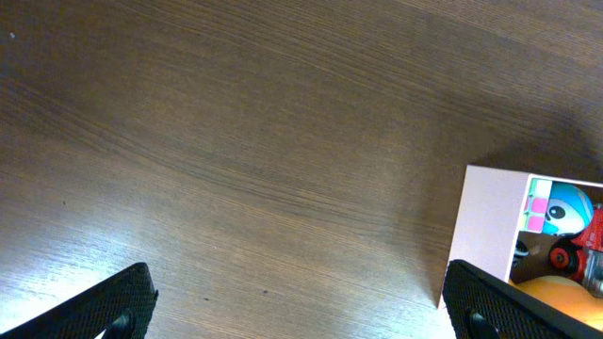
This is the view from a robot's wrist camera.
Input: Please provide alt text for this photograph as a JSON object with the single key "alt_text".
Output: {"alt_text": "A wooden surface seen between two black gripper fingers, with an open box of colourful items at the right edge."}
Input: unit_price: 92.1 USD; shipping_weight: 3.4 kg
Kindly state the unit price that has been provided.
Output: 92.1 USD
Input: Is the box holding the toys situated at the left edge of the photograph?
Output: No, it is at the right edge.
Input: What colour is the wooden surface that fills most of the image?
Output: The wooden surface is brown.
Input: What's the extra depth of the spot at pixel (x=527, y=121) beyond the container seen at (x=485, y=231)? Roughly is fine.
Output: 5 centimetres
Input: depth from camera for the spot at pixel (x=242, y=147)
Roughly is fine.
Output: 36 centimetres
